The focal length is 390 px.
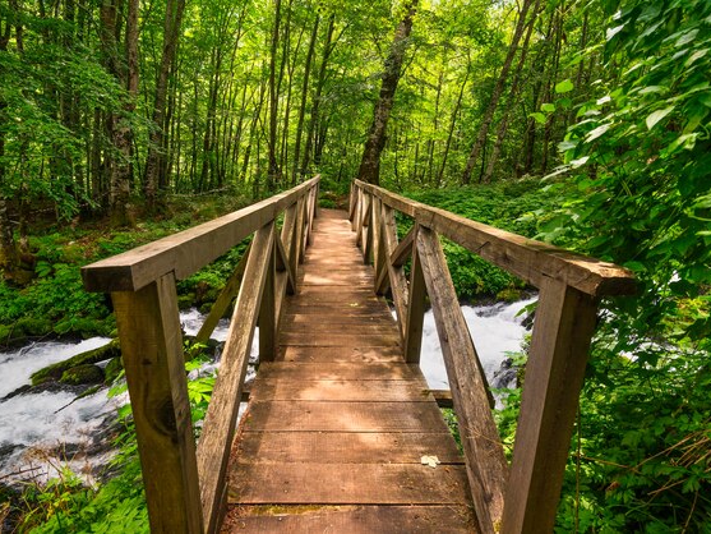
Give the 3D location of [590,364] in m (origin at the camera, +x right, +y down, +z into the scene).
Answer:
(1.05, 0.44, 1.77)

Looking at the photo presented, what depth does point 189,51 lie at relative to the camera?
16.4 meters

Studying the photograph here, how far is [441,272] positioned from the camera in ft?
8.38

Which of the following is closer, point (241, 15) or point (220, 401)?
point (220, 401)

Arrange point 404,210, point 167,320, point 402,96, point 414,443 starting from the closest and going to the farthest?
point 167,320 < point 414,443 < point 404,210 < point 402,96

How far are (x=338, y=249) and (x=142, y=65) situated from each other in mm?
11681

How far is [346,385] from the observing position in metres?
2.99

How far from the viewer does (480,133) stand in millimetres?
13262

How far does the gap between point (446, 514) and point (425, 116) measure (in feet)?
77.8

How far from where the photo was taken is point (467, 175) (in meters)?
14.8

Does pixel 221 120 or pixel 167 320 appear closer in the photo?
pixel 167 320

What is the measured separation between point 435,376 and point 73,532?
5218mm

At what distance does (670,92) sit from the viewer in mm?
1274

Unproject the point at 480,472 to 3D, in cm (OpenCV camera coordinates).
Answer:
(58, 95, 182)

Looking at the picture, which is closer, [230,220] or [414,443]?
[230,220]

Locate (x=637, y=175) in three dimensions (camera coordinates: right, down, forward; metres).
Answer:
(1.06, -0.34, 1.48)

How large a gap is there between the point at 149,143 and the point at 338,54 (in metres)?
11.2

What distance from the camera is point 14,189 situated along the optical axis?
7.09m

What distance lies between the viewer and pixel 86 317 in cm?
802

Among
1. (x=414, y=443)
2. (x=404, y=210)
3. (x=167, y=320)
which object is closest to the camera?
(x=167, y=320)

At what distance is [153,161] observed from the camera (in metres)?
11.4

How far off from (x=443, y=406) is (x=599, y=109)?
6.71 feet

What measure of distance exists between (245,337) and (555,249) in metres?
1.55
